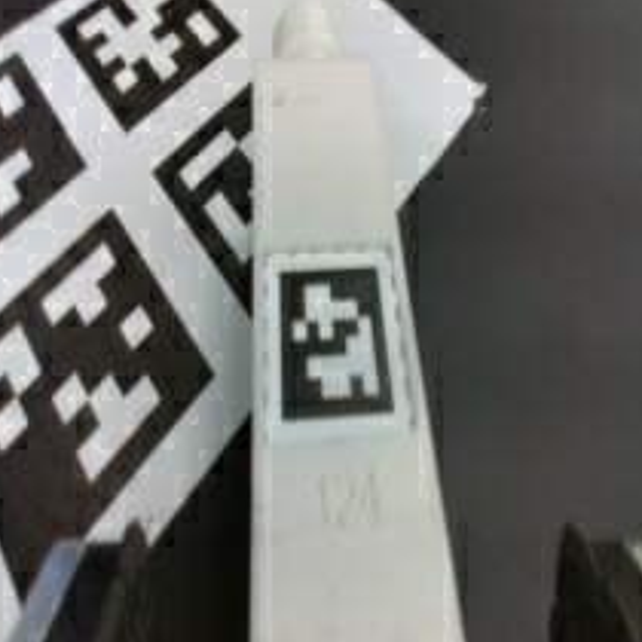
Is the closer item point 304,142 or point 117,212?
point 304,142

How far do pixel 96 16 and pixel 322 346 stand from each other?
0.139m

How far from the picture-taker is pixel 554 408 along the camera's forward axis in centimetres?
12.0

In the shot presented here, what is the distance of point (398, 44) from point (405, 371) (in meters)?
0.113

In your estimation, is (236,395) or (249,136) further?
(249,136)

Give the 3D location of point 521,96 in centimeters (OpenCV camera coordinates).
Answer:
(7.0, -4.4, 16.8)

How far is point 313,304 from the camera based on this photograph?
89mm

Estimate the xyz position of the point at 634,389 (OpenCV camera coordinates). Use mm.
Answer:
(80, 10, 123)

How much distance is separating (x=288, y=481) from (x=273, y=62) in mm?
66

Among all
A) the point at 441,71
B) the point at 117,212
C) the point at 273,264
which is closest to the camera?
the point at 273,264

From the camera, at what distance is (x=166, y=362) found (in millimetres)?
121

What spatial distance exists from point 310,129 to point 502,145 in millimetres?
79

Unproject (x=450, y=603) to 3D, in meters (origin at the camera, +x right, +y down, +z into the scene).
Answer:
(0.019, 0.023, 0.069)

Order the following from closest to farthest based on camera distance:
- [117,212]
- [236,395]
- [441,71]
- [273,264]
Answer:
[273,264], [236,395], [117,212], [441,71]

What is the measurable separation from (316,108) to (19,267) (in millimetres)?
85

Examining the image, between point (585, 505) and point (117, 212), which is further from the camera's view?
point (117, 212)

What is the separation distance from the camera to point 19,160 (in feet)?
0.484

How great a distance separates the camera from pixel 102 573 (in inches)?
2.85

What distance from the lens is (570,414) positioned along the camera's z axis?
0.119 metres

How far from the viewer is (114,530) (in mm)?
104

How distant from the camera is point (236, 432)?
0.373 feet

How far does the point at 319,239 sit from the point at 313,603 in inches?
1.66

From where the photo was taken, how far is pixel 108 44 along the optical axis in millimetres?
171
